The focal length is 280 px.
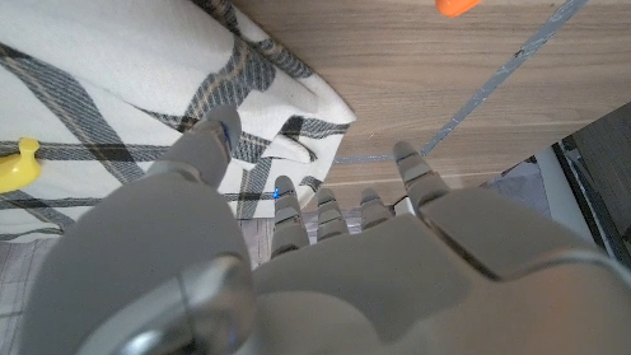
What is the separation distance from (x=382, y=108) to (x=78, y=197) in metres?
0.448

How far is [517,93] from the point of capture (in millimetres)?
320

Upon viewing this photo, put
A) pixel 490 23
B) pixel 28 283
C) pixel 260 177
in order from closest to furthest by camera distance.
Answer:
pixel 490 23 → pixel 260 177 → pixel 28 283

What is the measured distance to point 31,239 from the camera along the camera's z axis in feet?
1.818

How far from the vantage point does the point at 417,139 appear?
0.389m

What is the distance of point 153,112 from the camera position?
0.736 ft

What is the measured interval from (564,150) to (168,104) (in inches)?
77.44

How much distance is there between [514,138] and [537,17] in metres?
0.244

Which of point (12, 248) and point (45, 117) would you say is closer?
point (45, 117)

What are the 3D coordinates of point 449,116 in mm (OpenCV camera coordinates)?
(158, -67, 347)

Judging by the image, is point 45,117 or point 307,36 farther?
point 45,117

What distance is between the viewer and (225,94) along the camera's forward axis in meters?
0.225

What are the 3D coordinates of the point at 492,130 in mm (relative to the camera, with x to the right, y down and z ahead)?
(236, -58, 396)

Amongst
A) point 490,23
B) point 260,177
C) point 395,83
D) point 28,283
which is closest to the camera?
point 490,23

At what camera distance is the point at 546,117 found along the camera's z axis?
1.264ft

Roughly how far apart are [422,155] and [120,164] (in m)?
0.419

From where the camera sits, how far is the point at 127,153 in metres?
0.309

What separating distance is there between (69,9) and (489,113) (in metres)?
0.402

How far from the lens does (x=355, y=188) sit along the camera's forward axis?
55.0 cm

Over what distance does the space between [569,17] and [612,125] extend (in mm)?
1613

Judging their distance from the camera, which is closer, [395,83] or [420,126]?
[395,83]

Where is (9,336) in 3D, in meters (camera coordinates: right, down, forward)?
(-0.594, 0.284, 0.513)

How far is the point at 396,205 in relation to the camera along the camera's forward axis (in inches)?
26.83
